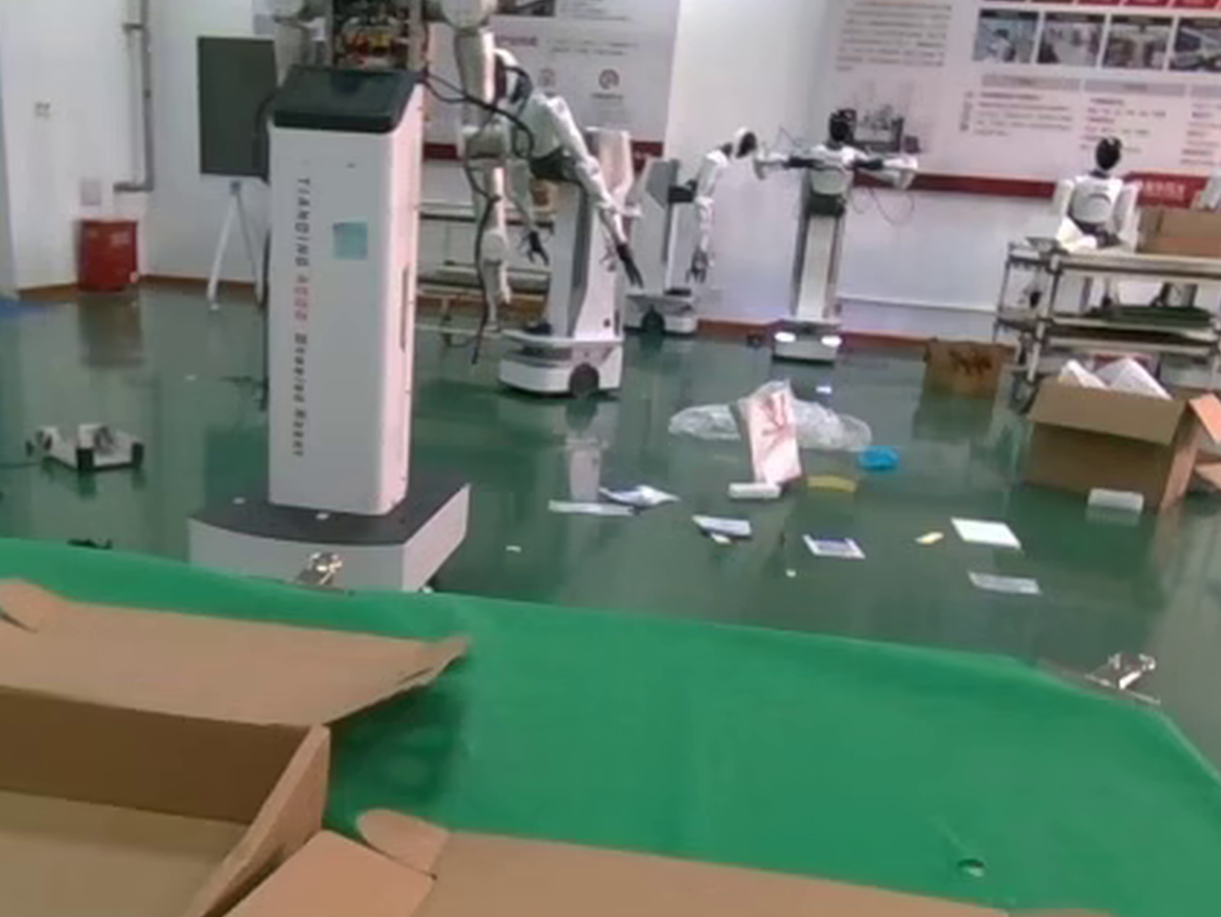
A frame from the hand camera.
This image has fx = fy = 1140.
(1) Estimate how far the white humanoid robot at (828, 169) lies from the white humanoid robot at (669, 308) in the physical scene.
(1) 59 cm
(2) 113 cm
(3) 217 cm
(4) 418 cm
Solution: (2)
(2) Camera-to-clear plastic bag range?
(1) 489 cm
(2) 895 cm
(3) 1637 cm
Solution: (1)
